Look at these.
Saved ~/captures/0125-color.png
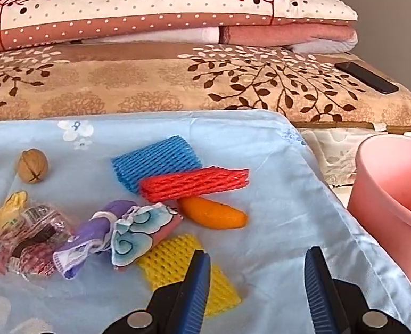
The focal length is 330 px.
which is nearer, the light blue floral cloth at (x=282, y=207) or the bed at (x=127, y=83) the light blue floral cloth
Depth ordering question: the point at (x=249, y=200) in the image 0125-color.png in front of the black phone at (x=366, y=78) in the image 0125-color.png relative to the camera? Yes
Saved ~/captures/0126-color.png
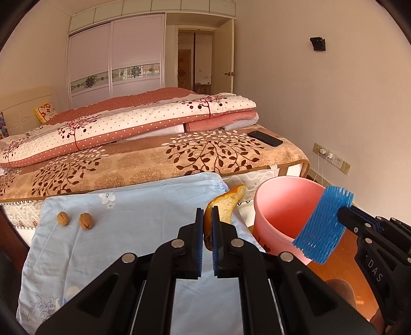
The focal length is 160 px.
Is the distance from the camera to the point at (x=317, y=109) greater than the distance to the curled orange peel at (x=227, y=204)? Yes
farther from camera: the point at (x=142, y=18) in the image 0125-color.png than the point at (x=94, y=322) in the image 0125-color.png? Yes
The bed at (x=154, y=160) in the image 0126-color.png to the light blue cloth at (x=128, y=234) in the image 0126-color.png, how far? About 10.8 inches apart.
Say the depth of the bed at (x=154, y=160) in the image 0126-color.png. Roughly 19.5 inches.
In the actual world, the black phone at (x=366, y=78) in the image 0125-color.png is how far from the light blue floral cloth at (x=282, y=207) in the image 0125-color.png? approx 19.3 inches
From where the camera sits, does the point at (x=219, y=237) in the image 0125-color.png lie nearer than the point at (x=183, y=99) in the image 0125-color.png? Yes
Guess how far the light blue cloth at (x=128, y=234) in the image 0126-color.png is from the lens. I'd estimate 10.5 inches.
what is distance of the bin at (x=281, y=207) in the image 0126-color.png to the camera It's roughly 15.6 inches from the lens.
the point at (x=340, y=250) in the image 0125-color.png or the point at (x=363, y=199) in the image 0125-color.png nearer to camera The point at (x=340, y=250) in the image 0125-color.png is in front.
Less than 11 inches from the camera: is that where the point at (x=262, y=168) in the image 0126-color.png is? No
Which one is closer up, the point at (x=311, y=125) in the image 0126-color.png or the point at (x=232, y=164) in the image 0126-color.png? The point at (x=232, y=164) in the image 0126-color.png is nearer the lens.
